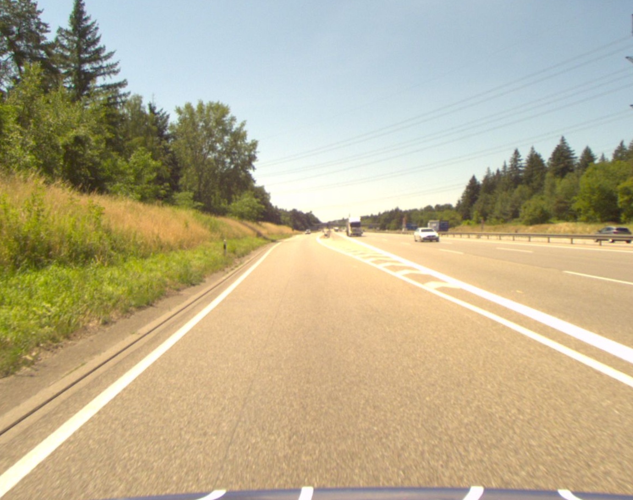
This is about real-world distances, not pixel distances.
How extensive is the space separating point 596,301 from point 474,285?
3385 mm

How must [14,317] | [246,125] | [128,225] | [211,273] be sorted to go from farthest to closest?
[246,125], [211,273], [128,225], [14,317]

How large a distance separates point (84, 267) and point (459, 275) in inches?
431

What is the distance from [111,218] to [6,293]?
34.4 feet

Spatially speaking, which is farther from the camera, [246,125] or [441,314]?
[246,125]

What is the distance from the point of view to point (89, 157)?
27990 millimetres

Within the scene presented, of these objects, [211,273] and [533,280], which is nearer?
[533,280]

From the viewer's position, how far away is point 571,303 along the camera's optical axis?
10.00m

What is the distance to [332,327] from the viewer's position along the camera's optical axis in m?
8.42

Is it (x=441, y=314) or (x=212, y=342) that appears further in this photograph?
(x=441, y=314)

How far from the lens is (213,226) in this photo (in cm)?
3659

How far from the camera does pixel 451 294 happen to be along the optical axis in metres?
12.0

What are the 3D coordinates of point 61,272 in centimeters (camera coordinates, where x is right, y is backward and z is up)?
(-538, -1044, -46)

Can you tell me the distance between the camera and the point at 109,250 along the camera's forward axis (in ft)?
44.9

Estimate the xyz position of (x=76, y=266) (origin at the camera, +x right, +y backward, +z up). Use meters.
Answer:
(-5.47, -11.26, -0.36)

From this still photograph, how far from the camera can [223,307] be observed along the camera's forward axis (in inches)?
430

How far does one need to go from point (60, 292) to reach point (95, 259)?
3714mm

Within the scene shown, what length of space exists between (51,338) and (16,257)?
307 centimetres

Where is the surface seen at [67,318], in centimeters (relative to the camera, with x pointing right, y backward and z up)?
(-400, -796, -109)

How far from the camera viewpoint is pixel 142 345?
7623 mm

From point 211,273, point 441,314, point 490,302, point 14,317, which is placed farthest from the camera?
point 211,273

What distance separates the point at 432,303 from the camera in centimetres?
1048

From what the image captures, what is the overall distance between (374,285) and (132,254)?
7281 mm
